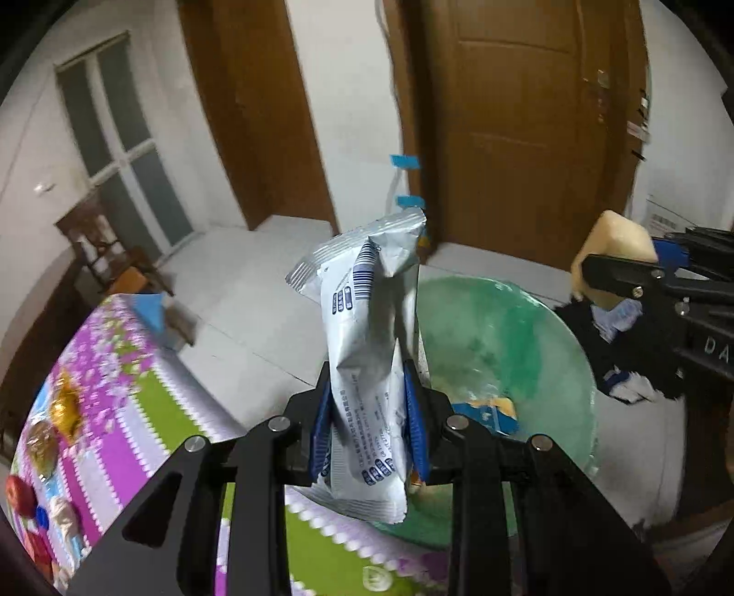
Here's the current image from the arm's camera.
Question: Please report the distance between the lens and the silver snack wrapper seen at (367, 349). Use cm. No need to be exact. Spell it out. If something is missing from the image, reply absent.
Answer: eleven centimetres

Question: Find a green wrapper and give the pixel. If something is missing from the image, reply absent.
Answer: absent

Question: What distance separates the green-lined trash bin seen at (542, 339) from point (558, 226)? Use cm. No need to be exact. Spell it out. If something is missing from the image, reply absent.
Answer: one hundred twenty-three centimetres

